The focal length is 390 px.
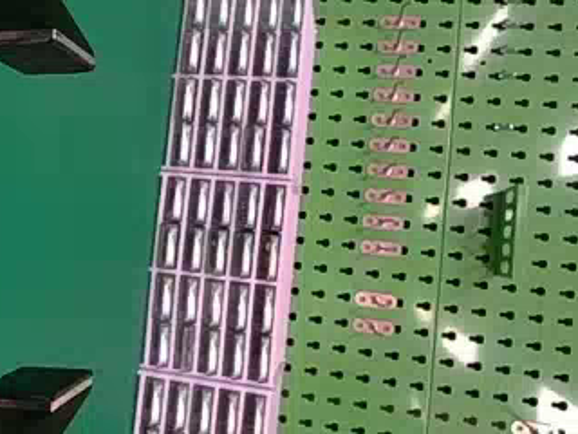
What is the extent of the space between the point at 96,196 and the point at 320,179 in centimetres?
41.8

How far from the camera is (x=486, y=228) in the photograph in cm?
73.1

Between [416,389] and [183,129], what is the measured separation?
0.630 meters

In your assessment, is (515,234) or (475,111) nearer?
(515,234)

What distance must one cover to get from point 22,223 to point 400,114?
25.51 inches

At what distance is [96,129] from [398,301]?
59.3 cm

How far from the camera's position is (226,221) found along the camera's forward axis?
62.9 centimetres

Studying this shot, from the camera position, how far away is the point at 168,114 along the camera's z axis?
660mm

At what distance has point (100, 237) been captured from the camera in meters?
0.509

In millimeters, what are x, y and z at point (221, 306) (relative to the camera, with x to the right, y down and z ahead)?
(-109, 144, 626)

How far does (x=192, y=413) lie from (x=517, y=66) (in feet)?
2.781

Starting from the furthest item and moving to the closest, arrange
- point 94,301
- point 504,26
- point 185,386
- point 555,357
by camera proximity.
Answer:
point 504,26 → point 555,357 → point 185,386 → point 94,301

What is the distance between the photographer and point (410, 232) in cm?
74.4

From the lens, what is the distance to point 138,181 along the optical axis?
0.588 m

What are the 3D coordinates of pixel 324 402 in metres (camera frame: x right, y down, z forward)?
(0.067, 0.354, 0.739)

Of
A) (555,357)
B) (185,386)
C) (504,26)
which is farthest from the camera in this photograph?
(504,26)

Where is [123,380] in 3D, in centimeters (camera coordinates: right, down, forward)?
(-25.4, 25.1, 59.0)

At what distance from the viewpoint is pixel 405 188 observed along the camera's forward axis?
0.752 m

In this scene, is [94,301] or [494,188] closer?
[94,301]

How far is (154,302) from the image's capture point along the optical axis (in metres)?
0.638

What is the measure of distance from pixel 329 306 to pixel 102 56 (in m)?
0.555

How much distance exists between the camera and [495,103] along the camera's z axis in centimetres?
75.6
